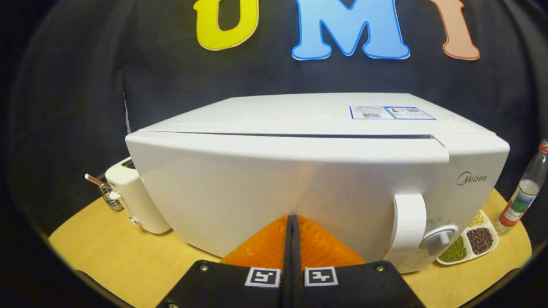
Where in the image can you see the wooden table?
(105, 256)

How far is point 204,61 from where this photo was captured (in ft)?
1.948

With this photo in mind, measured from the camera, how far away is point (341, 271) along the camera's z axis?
0.068m

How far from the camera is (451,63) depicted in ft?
1.057

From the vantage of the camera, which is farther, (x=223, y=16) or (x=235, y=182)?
(x=223, y=16)

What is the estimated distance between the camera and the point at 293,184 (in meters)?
0.124

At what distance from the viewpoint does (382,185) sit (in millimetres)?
103

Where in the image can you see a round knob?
(437, 240)

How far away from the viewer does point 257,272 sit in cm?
7.2

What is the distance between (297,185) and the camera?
12.2cm

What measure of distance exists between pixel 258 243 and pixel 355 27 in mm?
583

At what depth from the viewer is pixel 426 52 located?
1.136 ft

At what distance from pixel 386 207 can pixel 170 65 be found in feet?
2.734

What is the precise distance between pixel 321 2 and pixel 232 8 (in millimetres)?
309

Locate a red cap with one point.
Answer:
(545,147)

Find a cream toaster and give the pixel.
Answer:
(132,198)

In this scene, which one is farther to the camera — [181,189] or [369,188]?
[181,189]

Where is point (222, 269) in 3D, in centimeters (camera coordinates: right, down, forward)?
(-2.5, 6.0, 7.3)

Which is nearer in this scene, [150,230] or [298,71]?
[150,230]

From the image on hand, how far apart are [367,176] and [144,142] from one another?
0.649 ft

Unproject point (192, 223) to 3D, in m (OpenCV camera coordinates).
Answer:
(-0.101, 0.097, 0.214)

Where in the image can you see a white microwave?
(292,177)
